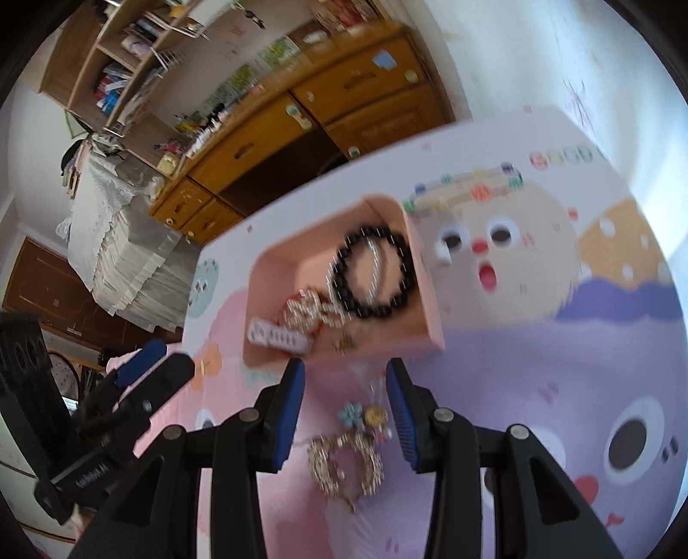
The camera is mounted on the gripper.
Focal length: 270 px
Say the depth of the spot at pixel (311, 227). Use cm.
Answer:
It's about 24.4 centimeters away.
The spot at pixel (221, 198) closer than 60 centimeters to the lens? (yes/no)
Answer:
no
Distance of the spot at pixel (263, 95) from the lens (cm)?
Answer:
About 55.6 centimeters from the camera.
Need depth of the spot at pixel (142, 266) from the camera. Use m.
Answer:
Roughly 1.080 meters.
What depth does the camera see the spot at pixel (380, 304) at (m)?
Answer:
Estimated at 0.211 meters.
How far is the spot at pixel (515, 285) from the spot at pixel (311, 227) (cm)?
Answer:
Close to 18.7 centimeters.
